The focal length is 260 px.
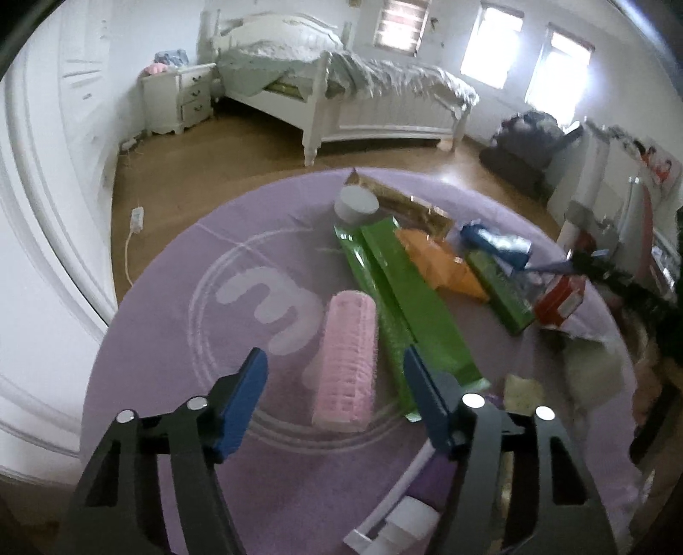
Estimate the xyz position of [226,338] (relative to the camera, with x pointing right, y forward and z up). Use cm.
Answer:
(-6.1, 13.6, -2.9)

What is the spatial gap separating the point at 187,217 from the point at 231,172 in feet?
1.47

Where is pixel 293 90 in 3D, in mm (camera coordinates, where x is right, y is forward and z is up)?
(-260, 1274, 1197)

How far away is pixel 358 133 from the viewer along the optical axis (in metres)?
1.50

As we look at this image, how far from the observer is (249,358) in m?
0.10

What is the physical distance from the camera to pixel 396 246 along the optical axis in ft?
0.62

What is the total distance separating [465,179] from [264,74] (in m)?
1.78

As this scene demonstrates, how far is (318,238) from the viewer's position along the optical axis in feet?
0.66

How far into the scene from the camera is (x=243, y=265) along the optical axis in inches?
6.68

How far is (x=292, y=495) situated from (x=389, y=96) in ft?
6.13

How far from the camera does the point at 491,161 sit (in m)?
2.19

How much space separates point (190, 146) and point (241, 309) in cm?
196.7

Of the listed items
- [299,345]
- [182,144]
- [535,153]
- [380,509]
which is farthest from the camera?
[535,153]

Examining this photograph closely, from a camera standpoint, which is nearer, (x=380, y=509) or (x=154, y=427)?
(x=154, y=427)

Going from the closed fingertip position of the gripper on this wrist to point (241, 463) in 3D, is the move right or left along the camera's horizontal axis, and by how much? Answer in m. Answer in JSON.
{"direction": "left", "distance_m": 0.044}

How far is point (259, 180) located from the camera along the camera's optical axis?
127.8 centimetres

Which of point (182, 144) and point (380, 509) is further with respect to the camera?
point (182, 144)

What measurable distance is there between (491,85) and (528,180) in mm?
1537

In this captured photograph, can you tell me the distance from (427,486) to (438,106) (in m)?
2.39

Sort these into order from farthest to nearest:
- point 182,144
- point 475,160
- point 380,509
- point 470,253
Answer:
1. point 475,160
2. point 182,144
3. point 470,253
4. point 380,509

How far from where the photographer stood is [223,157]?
1419 mm

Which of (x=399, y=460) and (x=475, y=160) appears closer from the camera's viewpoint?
(x=399, y=460)

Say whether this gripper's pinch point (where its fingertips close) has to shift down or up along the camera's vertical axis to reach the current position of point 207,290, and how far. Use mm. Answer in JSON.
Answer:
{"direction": "up", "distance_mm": 32}

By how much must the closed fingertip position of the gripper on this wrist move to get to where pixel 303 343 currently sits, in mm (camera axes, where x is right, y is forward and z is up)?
(-18, 14, 3)

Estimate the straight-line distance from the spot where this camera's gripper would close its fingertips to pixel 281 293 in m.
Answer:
0.06

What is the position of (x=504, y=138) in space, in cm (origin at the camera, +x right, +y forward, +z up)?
(174.6, 198.5, 152.3)

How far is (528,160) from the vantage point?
6.089 ft
